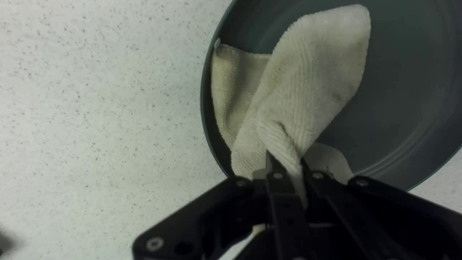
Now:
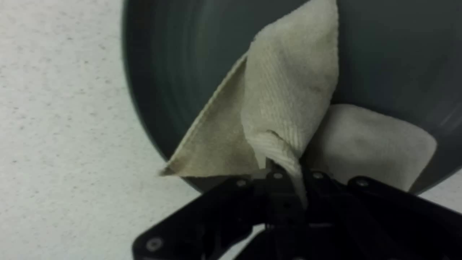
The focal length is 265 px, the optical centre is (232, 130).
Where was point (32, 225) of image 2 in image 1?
[93, 240]
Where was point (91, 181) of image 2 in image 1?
[148, 198]
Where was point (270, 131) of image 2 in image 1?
moved
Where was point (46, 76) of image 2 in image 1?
[122, 117]
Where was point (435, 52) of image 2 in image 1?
[411, 86]
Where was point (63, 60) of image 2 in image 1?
[137, 105]
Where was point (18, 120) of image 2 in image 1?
[94, 153]
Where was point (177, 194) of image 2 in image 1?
hidden
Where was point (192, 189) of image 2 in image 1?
hidden
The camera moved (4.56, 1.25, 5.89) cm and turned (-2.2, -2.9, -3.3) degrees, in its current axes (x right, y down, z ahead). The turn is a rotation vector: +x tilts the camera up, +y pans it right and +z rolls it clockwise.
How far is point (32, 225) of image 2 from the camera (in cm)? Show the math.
Same point in image 1: (93, 240)
Lens distortion: small
Corrected for the turn = (93, 240) rotated by (2.2, 2.9, 3.3) degrees = (106, 218)
Disparity in x = 106 - 32 = 74 px
Pixels from centre = 106 - 232 = -126 px
Depth = (focal length * move right - pixels from centre * move ahead) / disparity = (265 * 4.56 - (-126) * 5.89) / 74 = (1208.4 - (-742.14)) / 74 = 1950.54 / 74 = 26.4 cm
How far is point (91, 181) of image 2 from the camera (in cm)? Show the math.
Same point in image 1: (148, 198)
Lens distortion: small
Corrected for the turn = (148, 198) rotated by (2.2, 2.9, 3.3) degrees = (160, 182)
Disparity in x = 160 - 91 = 69 px
Pixels from centre = 160 - 232 = -72 px
Depth = (focal length * move right - pixels from centre * move ahead) / disparity = (265 * 4.56 - (-72) * 5.89) / 69 = (1208.4 - (-424.08)) / 69 = 1632.48 / 69 = 23.7 cm
